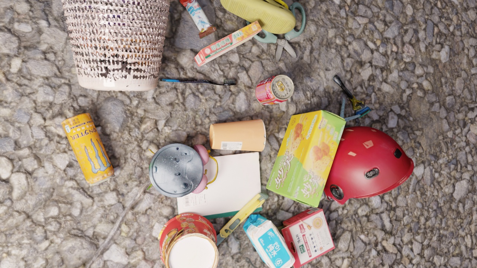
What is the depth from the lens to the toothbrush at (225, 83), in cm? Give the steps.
Opposite edges: (158, 81), (236, 82)
True size parallel to the image plane ≈ 18.4 cm
Size in the image = sqrt((236 - 158)^2 + (82 - 81)^2) = 78 px
Focal length ≈ 340 px
Distance from the camera = focal length * true size / size in the image = 340 * 18.4 / 78 = 80.2 cm
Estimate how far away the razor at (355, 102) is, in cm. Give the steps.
Opposite edges: (333, 76), (368, 112)
True size parallel to the image plane ≈ 13.9 cm
Size in the image = sqrt((368 - 333)^2 + (112 - 76)^2) = 50 px
Distance from the camera = focal length * true size / size in the image = 340 * 13.9 / 50 = 94.5 cm
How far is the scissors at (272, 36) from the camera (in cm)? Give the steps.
Opposite edges: (258, 41), (301, 4)
True size parallel to the image plane ≈ 14.5 cm
Size in the image = sqrt((301 - 258)^2 + (41 - 4)^2) = 57 px
Distance from the camera = focal length * true size / size in the image = 340 * 14.5 / 57 = 86.5 cm
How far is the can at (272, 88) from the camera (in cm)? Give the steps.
Opposite edges: (255, 89), (294, 89)
True size parallel to the image plane ≈ 9.4 cm
Size in the image = 294 - 255 = 39 px
Distance from the camera = focal length * true size / size in the image = 340 * 9.4 / 39 = 81.9 cm
